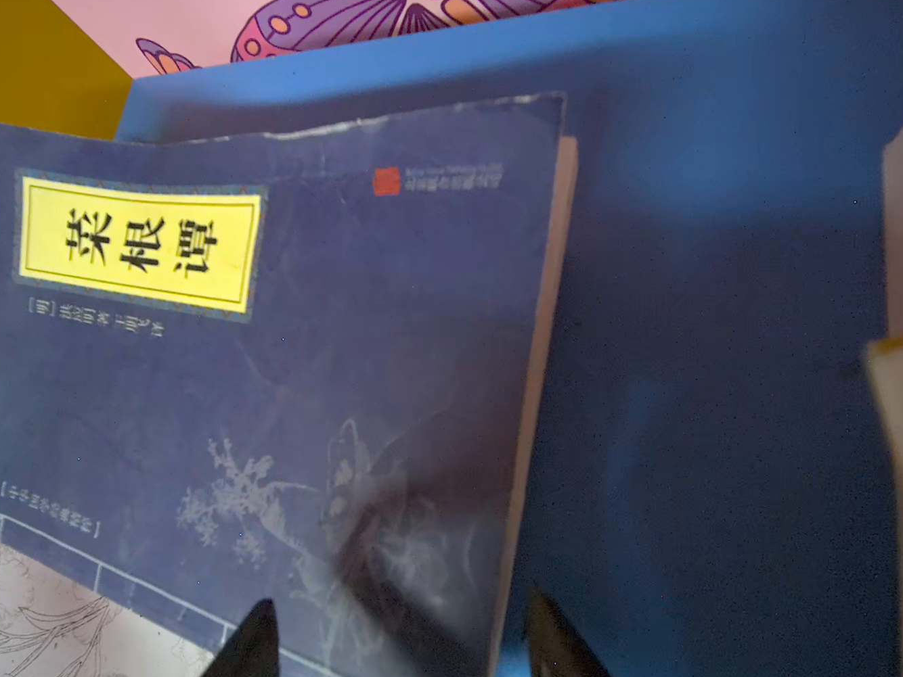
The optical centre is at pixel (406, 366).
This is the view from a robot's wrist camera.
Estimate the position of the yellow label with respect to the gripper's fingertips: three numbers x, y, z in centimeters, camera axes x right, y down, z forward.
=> (-9.1, -8.9, 6.4)
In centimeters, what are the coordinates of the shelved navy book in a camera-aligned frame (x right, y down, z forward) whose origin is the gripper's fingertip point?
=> (-4.0, -6.5, 4.3)
